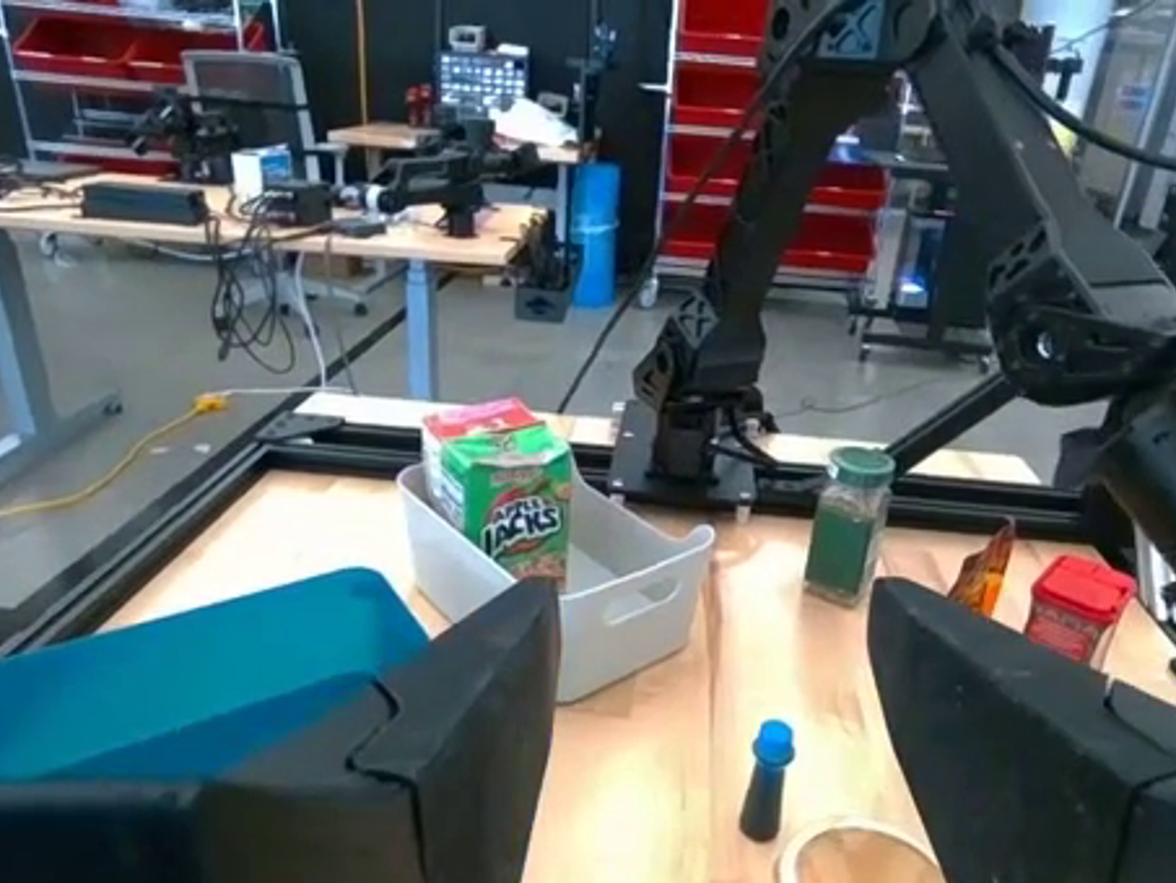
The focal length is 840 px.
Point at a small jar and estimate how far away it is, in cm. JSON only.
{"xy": [852, 510], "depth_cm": 58.0}
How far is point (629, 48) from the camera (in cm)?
401.4
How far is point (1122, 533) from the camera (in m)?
0.70
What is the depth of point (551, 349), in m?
3.66
